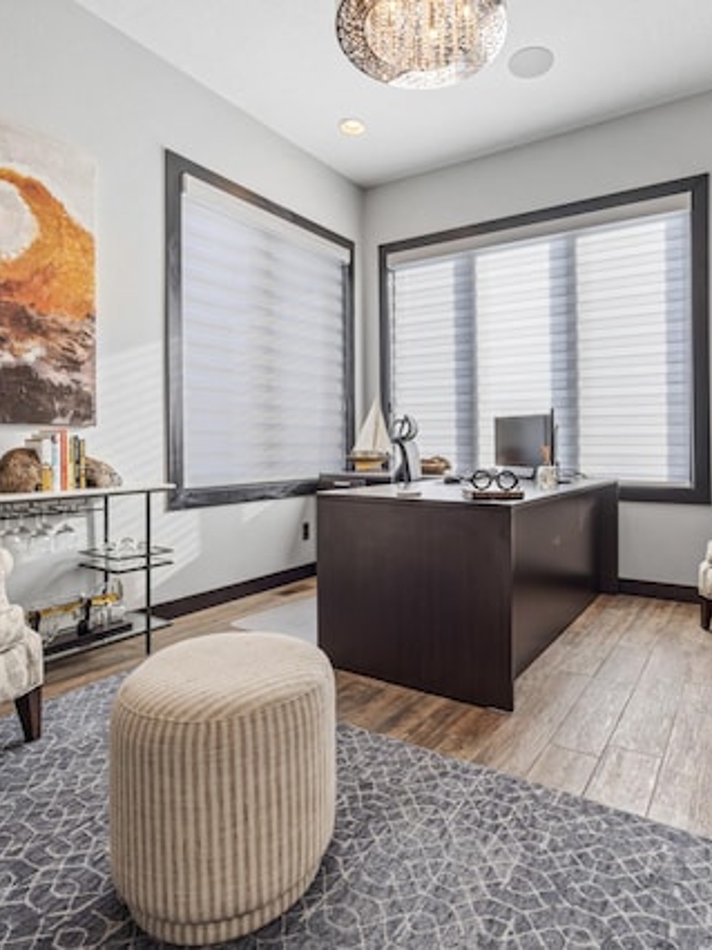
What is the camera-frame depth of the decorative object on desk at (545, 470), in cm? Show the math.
Edges: (545, 445), (547, 490)
True size across the view ≈ 23.0 cm
Size in the image = √((547 - 545)² + (490 - 445)²) = 45 px
Focal length ≈ 590 px
Depth = focal length · true size / size in the image = 590 · 23.0 / 45 = 301.6 cm
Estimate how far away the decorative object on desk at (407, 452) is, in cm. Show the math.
Edges: (403, 414), (408, 482)
True size across the view ≈ 38.1 cm
Size in the image = √((408 - 403)² + (482 - 414)²) = 68 px
Depth = focal length · true size / size in the image = 590 · 38.1 / 68 = 330.6 cm
